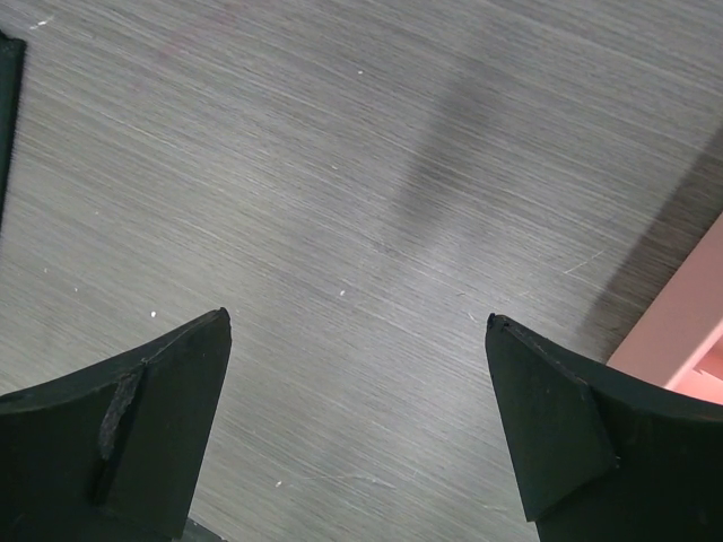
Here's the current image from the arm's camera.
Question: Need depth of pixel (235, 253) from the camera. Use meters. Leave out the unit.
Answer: 0.345

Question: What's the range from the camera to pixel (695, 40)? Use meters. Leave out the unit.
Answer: 0.243

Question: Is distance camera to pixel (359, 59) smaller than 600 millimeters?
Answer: Yep.

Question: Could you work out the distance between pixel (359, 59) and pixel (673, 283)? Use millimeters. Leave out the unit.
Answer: 240

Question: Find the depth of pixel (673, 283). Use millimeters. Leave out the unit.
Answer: 263

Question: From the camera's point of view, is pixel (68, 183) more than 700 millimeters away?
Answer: Nope.

